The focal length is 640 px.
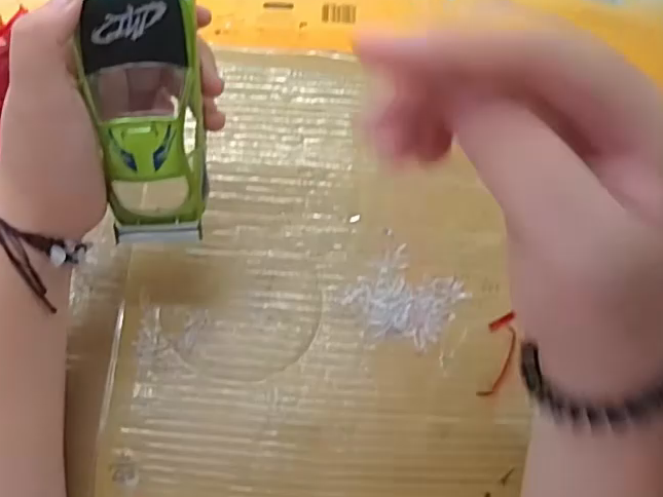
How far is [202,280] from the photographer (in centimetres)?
35.3

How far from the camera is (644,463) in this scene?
0.20 m

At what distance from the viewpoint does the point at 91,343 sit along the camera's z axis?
13.16 inches

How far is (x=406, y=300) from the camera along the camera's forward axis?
35.2 cm

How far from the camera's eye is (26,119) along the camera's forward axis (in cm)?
22.5

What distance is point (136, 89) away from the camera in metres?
0.30

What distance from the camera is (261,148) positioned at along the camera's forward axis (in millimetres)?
392
